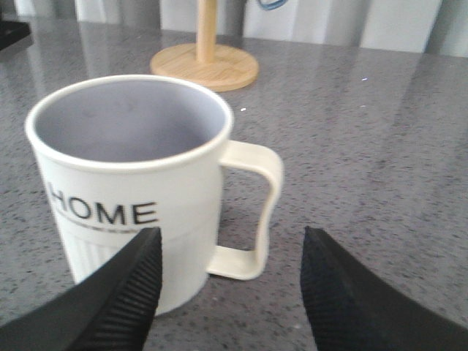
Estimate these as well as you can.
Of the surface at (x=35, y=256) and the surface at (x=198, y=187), the surface at (x=198, y=187) is higher.
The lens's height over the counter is 17.1 centimeters.
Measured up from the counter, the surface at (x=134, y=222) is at 6.9 centimeters.
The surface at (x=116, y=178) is 9.2 centimeters above the counter.
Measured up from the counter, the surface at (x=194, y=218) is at 5.9 centimeters.
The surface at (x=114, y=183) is 8.9 centimeters above the counter.
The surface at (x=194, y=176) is 8.3 centimeters above the counter.
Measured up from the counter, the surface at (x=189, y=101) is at 9.0 centimeters.
